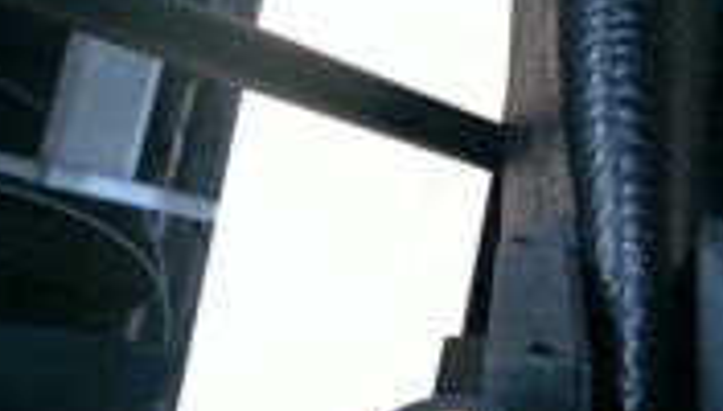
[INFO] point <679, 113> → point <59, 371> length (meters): 1.635
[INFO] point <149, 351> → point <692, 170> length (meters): 1.647
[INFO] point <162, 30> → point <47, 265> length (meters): 1.549
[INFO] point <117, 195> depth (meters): 1.605
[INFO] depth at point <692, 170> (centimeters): 9.9
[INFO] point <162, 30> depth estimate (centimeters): 15.6
